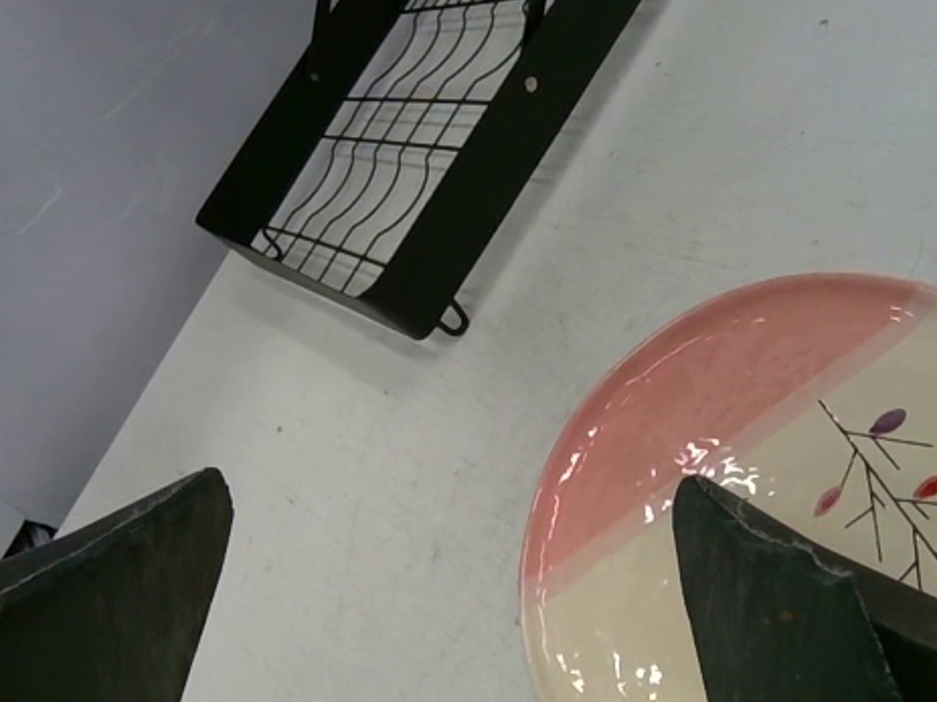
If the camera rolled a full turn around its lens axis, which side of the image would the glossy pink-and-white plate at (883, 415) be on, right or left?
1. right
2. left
1. right
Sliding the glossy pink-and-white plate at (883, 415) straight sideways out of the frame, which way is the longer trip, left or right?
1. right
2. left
2. left
